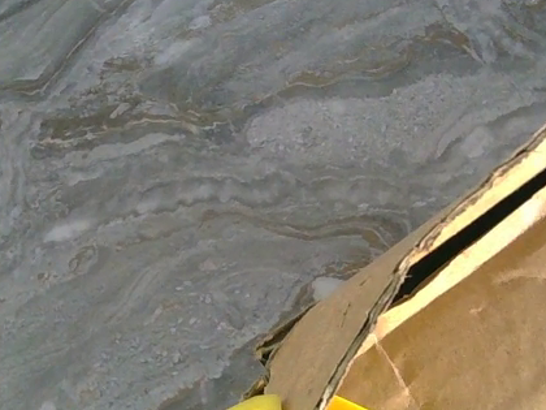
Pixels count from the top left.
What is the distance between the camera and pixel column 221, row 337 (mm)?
Approx. 296mm
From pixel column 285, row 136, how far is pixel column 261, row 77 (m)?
Approx. 0.053m
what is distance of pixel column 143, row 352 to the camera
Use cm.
Approx. 30.0cm
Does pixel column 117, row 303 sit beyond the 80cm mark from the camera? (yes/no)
No
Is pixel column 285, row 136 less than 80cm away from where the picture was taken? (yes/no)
Yes
